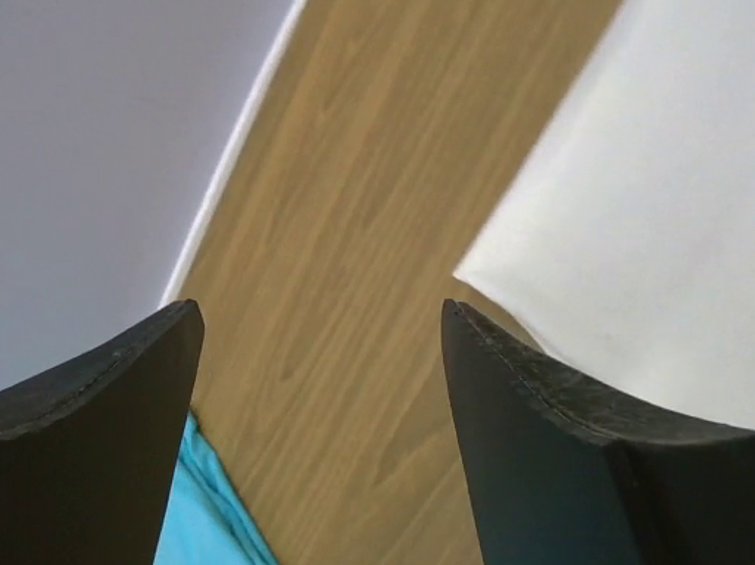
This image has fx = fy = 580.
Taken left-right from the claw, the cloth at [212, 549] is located 78 millimetres to the left.
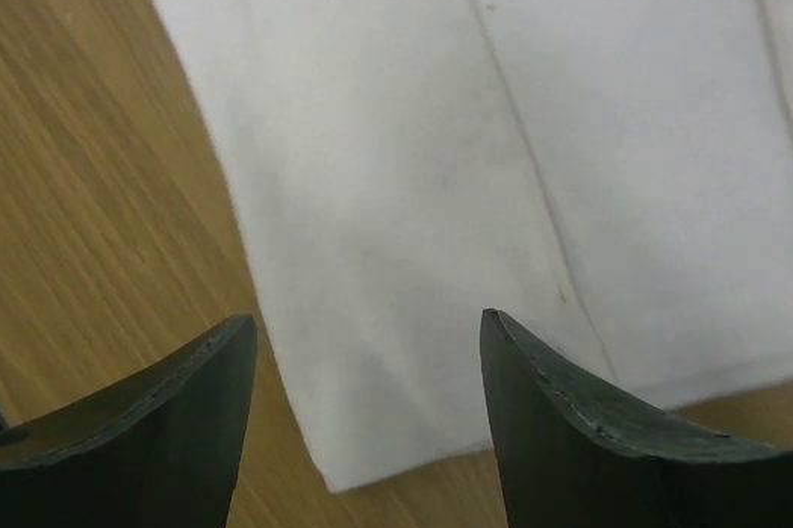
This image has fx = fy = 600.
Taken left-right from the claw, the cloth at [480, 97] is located 34 millimetres to the right.
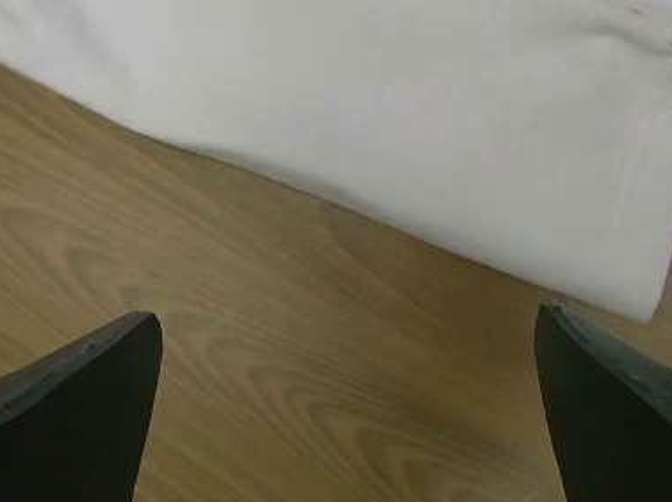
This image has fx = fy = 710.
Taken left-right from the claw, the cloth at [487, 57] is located 47 millimetres to the right.
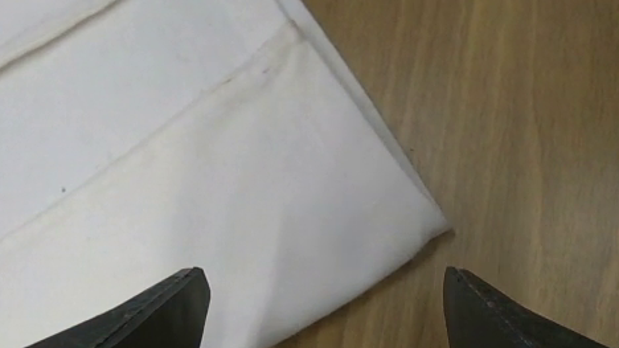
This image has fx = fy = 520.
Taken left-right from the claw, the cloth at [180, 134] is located 63 millimetres to the left.
